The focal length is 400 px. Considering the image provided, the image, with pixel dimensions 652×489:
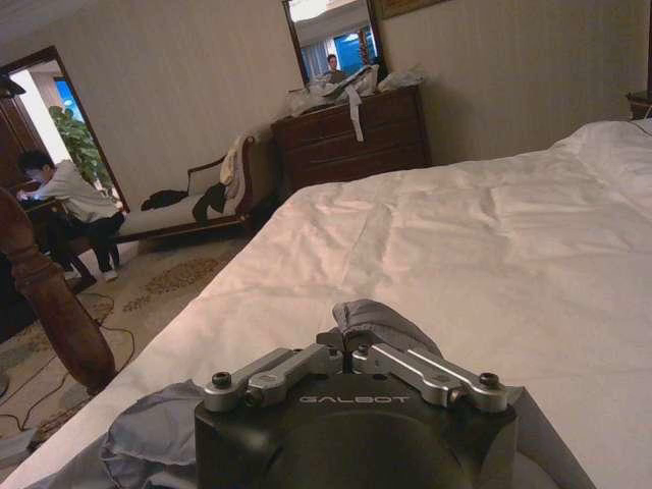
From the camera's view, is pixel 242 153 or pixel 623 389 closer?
pixel 623 389

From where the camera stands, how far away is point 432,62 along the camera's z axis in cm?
322.1

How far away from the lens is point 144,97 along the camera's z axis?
3.926 m

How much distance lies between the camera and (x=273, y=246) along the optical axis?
49.22 inches

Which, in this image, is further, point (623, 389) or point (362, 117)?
point (362, 117)

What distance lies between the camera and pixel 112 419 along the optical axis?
64.4cm

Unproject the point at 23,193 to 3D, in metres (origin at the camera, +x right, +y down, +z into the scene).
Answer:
(-2.504, -0.459, 3.322)

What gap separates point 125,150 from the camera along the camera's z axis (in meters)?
4.228

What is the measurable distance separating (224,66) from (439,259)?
11.197ft

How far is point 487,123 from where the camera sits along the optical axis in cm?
331.6

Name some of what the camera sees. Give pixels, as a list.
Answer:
- clothes (383, 324)

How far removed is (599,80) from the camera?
3008mm

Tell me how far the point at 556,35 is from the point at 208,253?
3.246 metres

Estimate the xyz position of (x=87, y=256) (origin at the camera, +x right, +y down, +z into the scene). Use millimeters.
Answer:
(-2494, 93, 4210)

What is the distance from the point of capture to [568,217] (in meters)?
0.887

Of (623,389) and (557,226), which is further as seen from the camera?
(557,226)

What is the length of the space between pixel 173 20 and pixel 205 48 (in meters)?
0.361

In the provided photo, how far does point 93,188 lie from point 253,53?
1880 millimetres
